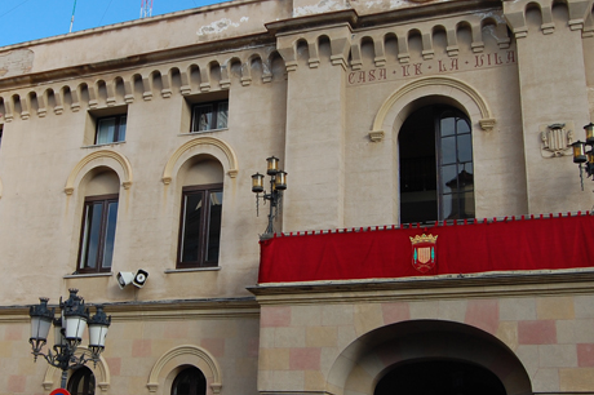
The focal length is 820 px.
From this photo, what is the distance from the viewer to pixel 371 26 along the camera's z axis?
62.7 ft

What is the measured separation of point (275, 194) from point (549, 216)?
19.1 feet

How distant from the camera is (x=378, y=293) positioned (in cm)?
1587

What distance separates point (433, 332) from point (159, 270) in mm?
6650

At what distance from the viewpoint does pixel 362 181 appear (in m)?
18.2

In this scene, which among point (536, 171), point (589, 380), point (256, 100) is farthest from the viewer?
point (256, 100)

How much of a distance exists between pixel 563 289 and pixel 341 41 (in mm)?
7681

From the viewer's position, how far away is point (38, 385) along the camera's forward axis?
1933cm

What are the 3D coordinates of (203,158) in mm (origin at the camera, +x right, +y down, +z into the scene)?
(-2330, -979, 20212)

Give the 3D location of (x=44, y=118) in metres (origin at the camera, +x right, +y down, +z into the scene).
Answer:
(-6.91, -2.18, 22.00)

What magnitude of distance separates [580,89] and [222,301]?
8750 mm

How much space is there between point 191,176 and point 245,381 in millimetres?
5508

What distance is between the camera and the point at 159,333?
1881 cm

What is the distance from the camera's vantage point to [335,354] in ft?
51.9

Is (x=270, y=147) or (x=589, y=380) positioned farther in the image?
(x=270, y=147)

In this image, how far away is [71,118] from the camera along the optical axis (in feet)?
71.3

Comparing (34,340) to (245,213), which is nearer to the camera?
(34,340)

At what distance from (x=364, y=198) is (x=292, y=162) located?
1.85 metres

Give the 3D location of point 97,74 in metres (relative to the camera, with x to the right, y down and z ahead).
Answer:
(-5.32, -3.29, 21.52)

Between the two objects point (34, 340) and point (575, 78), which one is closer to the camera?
point (34, 340)

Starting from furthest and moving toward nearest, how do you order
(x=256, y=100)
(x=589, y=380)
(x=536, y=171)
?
(x=256, y=100) → (x=536, y=171) → (x=589, y=380)

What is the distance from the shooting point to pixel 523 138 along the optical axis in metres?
17.1

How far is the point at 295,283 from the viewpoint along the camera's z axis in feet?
53.2
